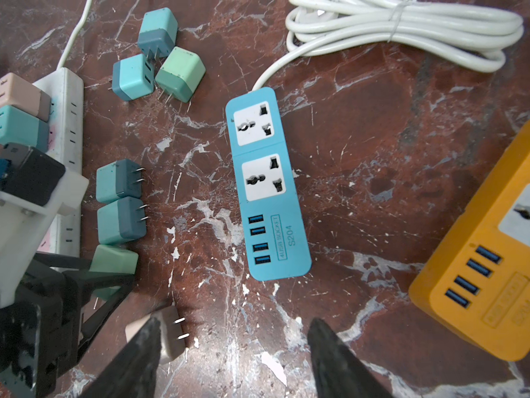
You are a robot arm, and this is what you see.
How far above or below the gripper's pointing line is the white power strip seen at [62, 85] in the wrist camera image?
Up 8.3 centimetres
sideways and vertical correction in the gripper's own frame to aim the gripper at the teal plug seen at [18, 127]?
Left 25.9 centimetres, up 4.1 centimetres
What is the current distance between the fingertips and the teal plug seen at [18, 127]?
33.7 centimetres
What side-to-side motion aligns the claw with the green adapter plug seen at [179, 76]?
Left 6.2 centimetres
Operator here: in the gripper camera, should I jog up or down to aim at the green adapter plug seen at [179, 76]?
Up
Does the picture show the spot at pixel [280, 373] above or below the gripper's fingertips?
Below
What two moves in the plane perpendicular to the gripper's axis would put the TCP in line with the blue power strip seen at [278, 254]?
Right 3.5 centimetres, down 2.7 centimetres
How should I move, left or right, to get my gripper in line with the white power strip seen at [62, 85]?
Left
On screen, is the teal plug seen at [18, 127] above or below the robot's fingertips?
Above
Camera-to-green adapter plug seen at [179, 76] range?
25.1 centimetres
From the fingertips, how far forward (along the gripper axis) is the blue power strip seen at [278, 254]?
7.9 centimetres
